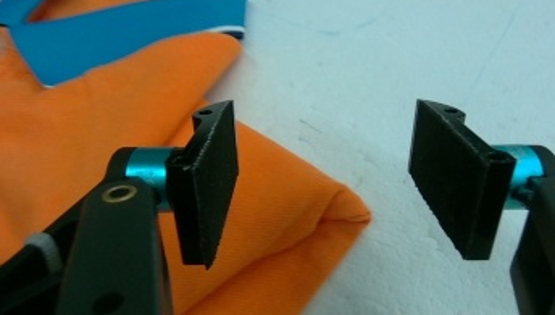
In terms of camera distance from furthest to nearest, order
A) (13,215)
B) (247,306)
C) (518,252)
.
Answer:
(13,215) > (247,306) > (518,252)

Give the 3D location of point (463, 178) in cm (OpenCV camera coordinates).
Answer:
(4.4, 0.5, 8.1)

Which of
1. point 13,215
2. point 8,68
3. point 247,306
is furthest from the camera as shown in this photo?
point 8,68

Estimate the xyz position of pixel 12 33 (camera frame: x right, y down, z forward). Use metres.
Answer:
(-0.166, -0.078, 0.225)

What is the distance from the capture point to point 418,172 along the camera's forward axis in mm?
106

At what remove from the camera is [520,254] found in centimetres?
7.4

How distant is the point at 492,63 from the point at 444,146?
5.17 inches

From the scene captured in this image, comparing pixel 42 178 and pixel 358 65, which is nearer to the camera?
pixel 42 178

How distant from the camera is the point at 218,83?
200mm

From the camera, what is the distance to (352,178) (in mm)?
160

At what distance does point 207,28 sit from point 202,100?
0.057 m

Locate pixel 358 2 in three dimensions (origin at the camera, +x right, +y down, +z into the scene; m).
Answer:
(0.055, -0.104, 0.229)

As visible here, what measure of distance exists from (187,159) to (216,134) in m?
0.015

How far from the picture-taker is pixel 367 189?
0.157 meters

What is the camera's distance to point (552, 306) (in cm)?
6.0

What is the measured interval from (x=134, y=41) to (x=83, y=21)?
0.044 meters

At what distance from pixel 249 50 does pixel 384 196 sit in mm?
120

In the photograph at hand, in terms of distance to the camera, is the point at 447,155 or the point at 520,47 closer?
the point at 447,155

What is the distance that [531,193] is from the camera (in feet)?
0.249

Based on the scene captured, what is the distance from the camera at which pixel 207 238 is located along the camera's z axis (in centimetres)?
8.2

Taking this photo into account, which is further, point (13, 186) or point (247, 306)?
point (13, 186)

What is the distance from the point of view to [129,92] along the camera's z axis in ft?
0.595

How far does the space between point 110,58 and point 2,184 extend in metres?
0.085
